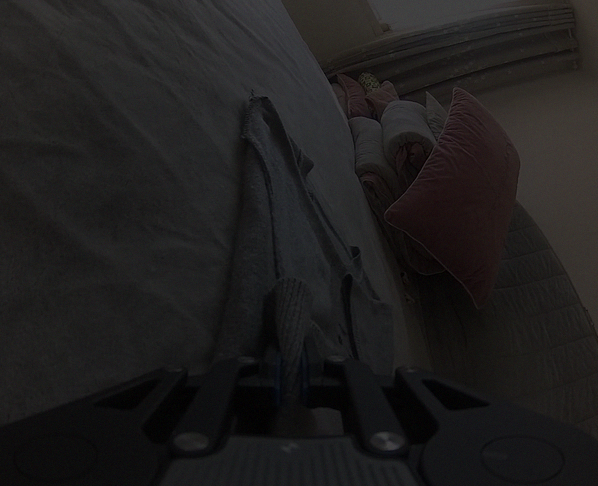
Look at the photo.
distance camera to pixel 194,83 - 19.3 centimetres.
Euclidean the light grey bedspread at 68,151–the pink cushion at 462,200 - 89.4 centimetres.
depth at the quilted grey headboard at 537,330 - 89.0 centimetres.
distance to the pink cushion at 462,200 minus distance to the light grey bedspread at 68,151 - 72.6 centimetres.
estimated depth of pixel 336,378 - 10.3 centimetres.
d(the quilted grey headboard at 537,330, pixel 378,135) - 87.4 centimetres.
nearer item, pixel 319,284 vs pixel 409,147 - Pixel 319,284.
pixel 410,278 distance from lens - 111.6 centimetres.
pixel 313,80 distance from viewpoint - 83.5 centimetres.
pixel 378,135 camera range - 110.5 centimetres.
